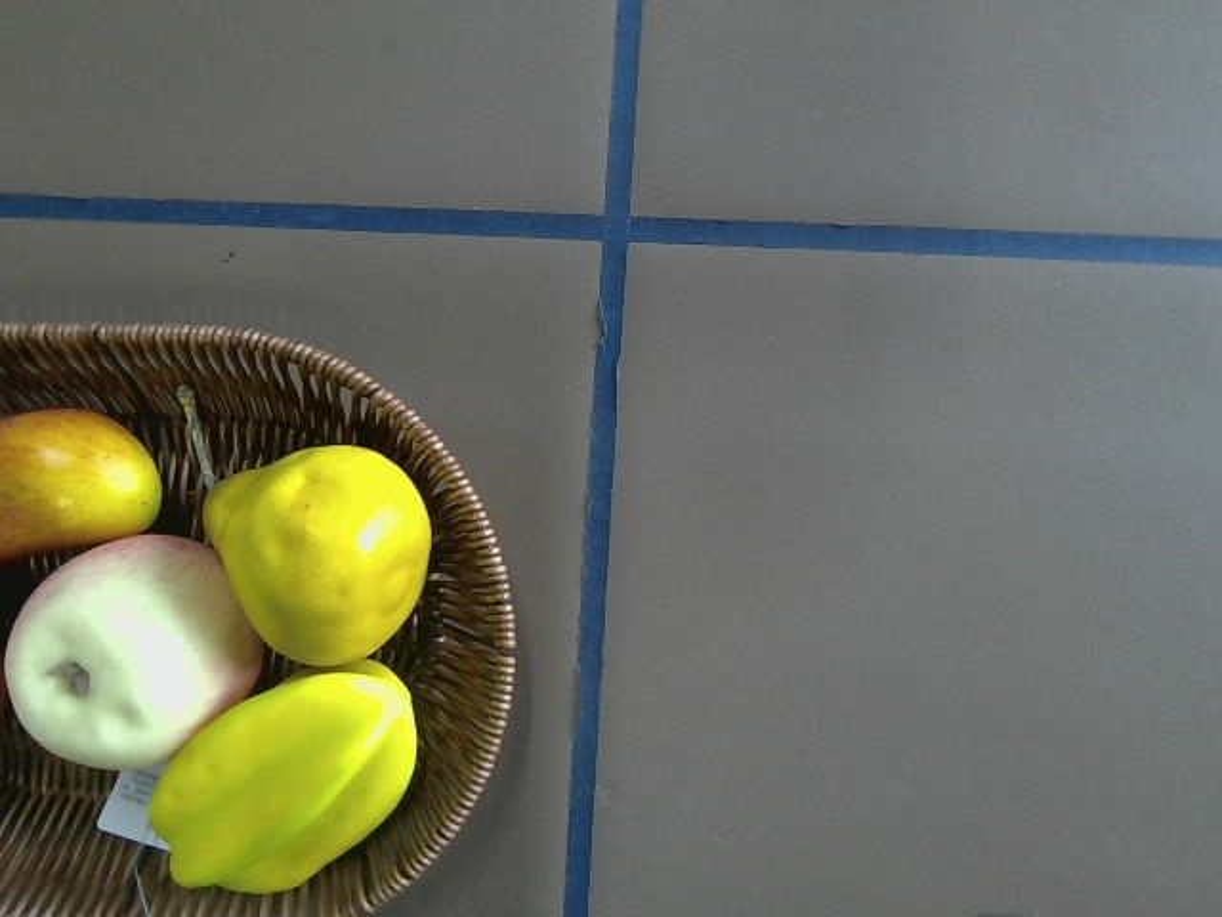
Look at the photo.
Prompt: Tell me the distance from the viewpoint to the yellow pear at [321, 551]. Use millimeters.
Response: 281

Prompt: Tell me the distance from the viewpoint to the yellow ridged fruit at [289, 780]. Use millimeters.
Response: 294

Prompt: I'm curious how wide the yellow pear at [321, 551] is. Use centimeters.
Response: 6.7

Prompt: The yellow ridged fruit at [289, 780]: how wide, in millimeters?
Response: 66

